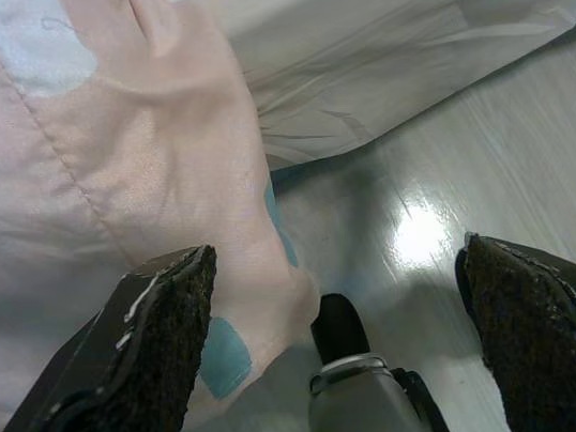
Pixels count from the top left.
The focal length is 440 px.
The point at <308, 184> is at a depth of 25.4 in.
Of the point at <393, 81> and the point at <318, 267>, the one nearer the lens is the point at <393, 81>.
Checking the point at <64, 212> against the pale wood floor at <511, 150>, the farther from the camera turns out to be the pale wood floor at <511, 150>.
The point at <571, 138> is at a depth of 24.7 in.
